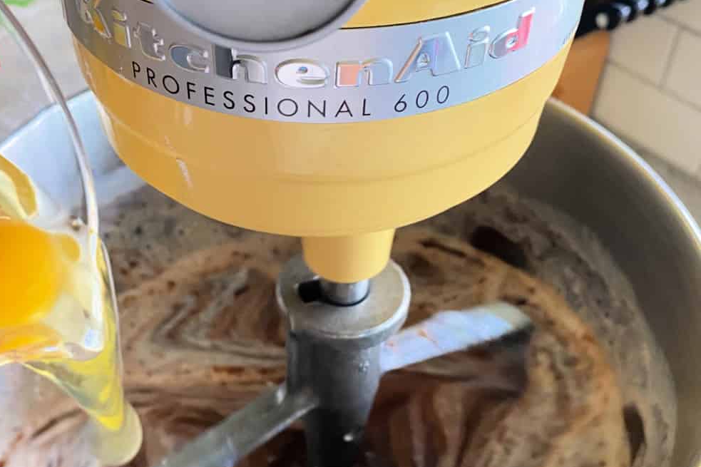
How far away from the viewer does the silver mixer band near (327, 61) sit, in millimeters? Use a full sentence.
The silver mixer band near (327, 61) lies at roughly 286 millimeters from the camera.
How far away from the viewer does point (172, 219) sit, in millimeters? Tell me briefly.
Point (172, 219) lies at roughly 513 millimeters from the camera.
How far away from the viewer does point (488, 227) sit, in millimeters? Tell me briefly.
Point (488, 227) lies at roughly 498 millimeters from the camera.
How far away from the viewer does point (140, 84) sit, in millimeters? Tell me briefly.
Point (140, 84) lies at roughly 304 millimeters from the camera.
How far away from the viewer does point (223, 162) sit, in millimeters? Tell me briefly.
Point (223, 162) lies at roughly 307 millimeters from the camera.
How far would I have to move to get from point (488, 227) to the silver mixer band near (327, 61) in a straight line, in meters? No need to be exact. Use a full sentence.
The actual distance between point (488, 227) and the silver mixer band near (327, 61) is close to 0.22 meters.
